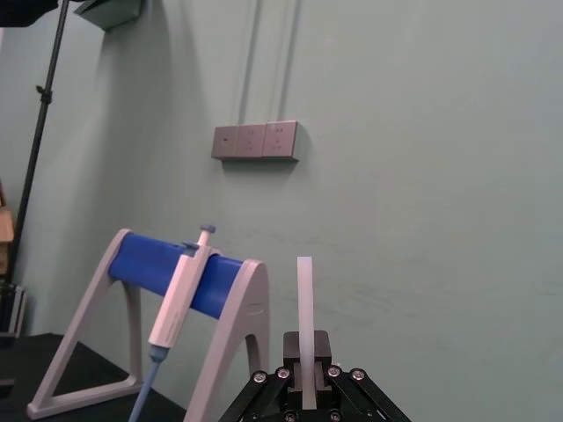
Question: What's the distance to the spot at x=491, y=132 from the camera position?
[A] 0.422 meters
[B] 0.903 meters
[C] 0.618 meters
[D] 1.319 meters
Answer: C

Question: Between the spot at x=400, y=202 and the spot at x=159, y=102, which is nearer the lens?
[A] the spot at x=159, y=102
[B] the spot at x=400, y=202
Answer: B

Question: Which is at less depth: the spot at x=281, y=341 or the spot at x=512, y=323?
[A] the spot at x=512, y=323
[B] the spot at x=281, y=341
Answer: A

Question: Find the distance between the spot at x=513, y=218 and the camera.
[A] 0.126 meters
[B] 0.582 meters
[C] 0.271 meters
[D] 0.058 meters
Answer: B

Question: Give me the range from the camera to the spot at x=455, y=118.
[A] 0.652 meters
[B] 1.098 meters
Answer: A

